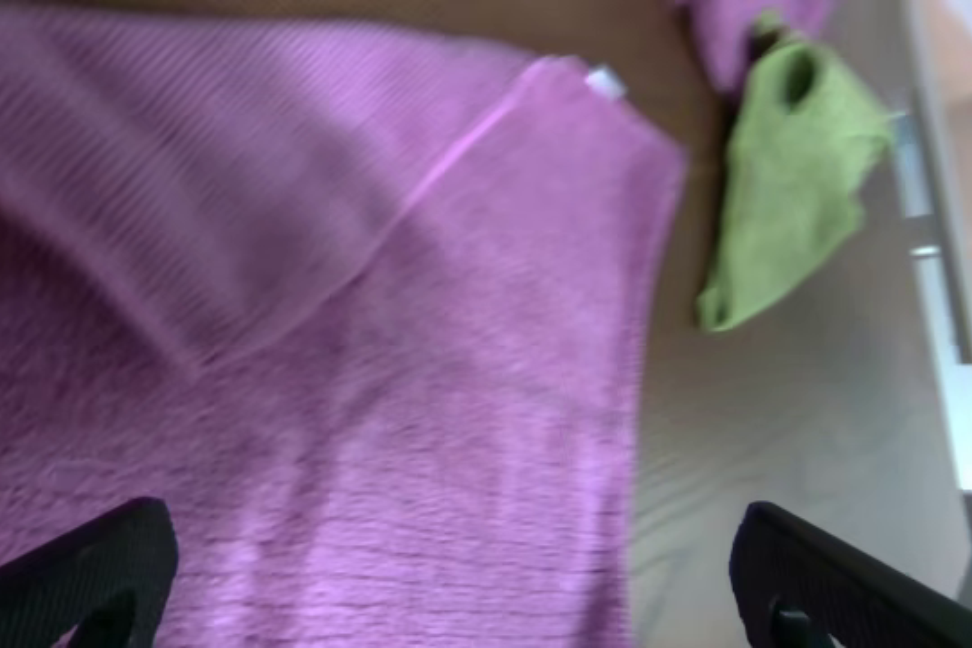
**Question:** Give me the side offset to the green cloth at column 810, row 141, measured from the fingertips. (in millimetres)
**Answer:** Looks like 238 millimetres to the right.

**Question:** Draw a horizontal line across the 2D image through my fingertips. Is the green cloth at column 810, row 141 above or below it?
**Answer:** In the 2D image, the green cloth at column 810, row 141 is above the fingertips.

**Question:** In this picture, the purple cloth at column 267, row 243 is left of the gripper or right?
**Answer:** Left, I think.

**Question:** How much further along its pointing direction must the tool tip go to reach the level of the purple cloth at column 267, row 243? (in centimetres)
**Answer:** Approximately 8.6 centimetres.

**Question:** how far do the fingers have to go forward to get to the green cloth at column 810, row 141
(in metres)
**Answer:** About 0.325 metres, forward only.

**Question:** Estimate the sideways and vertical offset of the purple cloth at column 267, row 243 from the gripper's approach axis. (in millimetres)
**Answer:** Shift 50 millimetres to the left and 21 millimetres up.

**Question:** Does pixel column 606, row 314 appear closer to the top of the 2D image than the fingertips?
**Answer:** Yes.

